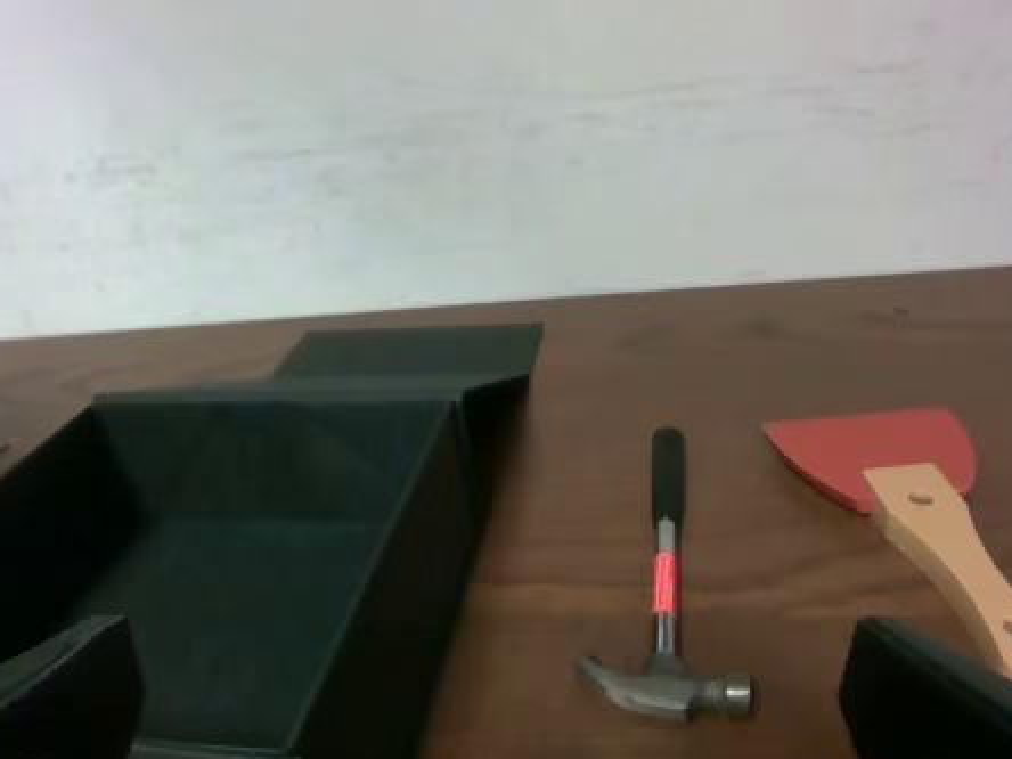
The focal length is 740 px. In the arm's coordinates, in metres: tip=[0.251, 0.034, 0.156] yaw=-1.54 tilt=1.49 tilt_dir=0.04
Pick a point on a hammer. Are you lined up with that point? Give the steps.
Hammer: at (666, 694)
Spot straight below the gripper: below the picture
Gap right in the picture ≈ 0.042 m
Gap up in the picture ≈ 0.117 m
Picture right, in the arm's axes = (cos(yaw), sin(yaw)) = (cos(-1.54), sin(-1.54)) = (0.031, -1.000)
Picture up, in the arm's axes = (-sin(yaw), cos(yaw)) = (1.000, 0.031)
Move = gap right × picture right + gap up × picture up = 0.042 × (0.031, -1.000) + 0.117 × (1.000, 0.031) = (0.118, -0.038) m
Target = tip + move = (0.251, 0.034) + (0.118, -0.038) = (0.369, -0.004) m
Distance to move = √(0.118² + (-0.038)²) = 0.124 m
Lined up (within 0.02 m)? 0.124 ≥ 0.02, so no
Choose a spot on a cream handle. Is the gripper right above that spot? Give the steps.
Cream handle: at (919, 511)
Spot straight below the gripper: below the picture
Gap right in the picture ≈ 0.168 m
Gap up in the picture ≈ 0.194 m
Picture right, in the arm's axes = (cos(yaw), sin(yaw)) = (cos(-1.54), sin(-1.54)) = (0.031, -1.000)
Picture up, in the arm's axes = (-sin(yaw), cos(yaw)) = (1.000, 0.031)
Move = gap right × picture right + gap up × picture up = 0.168 × (0.031, -1.000) + 0.194 × (1.000, 0.031) = (0.199, -0.162) m
Target = tip + move = (0.251, 0.034) + (0.199, -0.162) = (0.450, -0.128) m
Distance to move = √(0.199² + (-0.162)²) = 0.257 m
Lined up (within 0.02 m)? 0.257 ≥ 0.02, so no
